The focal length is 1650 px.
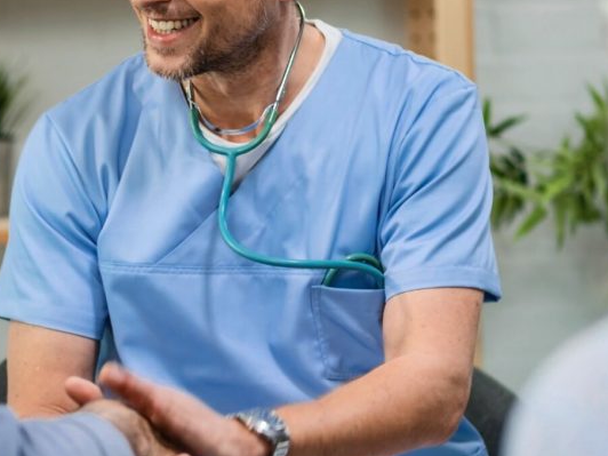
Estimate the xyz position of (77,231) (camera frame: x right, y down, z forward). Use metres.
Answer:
(-0.25, 0.00, 1.84)

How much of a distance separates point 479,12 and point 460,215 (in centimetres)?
155

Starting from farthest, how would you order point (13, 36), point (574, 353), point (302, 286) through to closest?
point (13, 36) → point (302, 286) → point (574, 353)

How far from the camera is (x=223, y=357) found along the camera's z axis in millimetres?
1774

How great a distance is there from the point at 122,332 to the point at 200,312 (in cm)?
9

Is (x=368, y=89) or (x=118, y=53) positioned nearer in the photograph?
(x=368, y=89)

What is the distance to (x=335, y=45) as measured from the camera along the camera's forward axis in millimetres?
1930

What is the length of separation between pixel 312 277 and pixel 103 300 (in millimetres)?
246

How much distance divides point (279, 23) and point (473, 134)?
26cm

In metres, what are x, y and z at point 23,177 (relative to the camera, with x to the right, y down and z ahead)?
(-0.33, -0.06, 1.90)

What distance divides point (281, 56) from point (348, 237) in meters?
0.24

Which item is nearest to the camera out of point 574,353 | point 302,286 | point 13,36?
point 574,353

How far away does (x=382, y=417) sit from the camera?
1640mm

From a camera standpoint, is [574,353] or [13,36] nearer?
[574,353]

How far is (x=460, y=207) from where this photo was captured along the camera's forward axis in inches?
71.0

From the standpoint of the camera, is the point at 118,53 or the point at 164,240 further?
the point at 118,53

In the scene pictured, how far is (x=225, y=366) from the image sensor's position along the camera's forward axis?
177cm

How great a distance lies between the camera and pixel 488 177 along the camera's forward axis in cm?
188

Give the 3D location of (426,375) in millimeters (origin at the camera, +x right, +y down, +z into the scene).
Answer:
(123, 149, 1677)

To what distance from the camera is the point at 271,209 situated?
1.81 meters

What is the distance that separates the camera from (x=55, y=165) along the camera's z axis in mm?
1879

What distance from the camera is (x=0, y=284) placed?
1.88 metres

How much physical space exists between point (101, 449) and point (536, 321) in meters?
2.10
